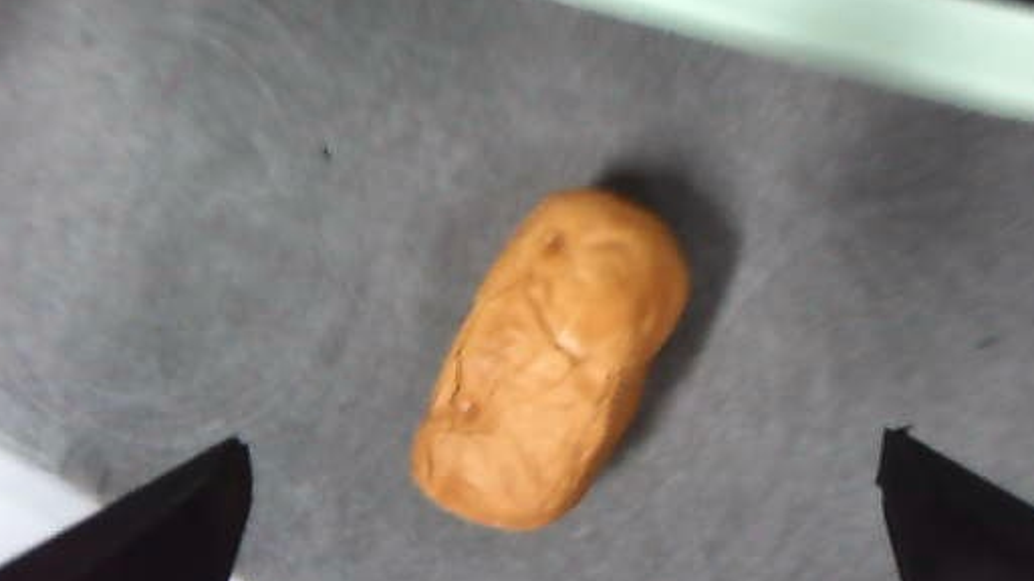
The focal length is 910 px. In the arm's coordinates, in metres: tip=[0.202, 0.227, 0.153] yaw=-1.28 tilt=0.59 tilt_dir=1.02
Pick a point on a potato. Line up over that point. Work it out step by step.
Potato: at (553, 356)
Going straight down, the gripper lands at: (764, 386)
Gap right in the image ≈ -0.040 m
Gap up in the image ≈ 0.009 m
Image right, in the arm's axes = (cos(yaw), sin(yaw)) = (cos(-1.28), sin(-1.28)) = (0.287, -0.958)
Image up, in the arm's axes = (-sin(yaw), cos(yaw)) = (0.958, 0.287)
Move = gap right × image right + gap up × image up = -0.040 × (0.287, -0.958) + 0.009 × (0.958, 0.287) = (-0.003, 0.041) m
Target = tip + move = (0.202, 0.227) + (-0.003, 0.041) = (0.199, 0.268) m
Distance to move = √((-0.003)² + 0.041²) = 0.041 m
Lined up before moving (within 0.02 m)? 0.041 ≥ 0.02, so no
